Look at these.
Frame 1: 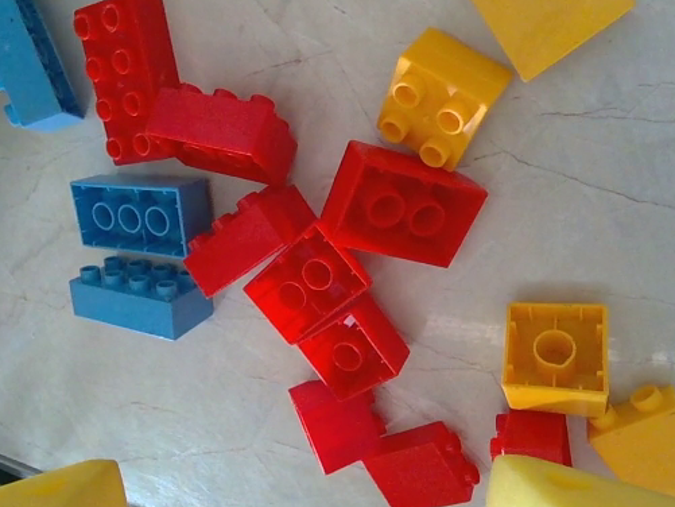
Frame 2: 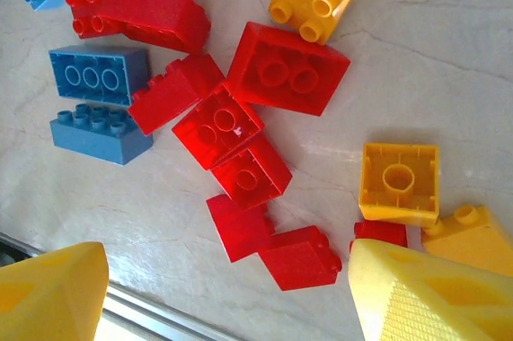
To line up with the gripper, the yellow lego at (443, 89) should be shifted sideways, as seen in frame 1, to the left.
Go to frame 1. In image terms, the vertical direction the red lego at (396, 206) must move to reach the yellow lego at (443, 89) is up.
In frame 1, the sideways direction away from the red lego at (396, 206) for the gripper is left.
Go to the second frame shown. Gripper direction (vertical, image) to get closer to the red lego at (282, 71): up.
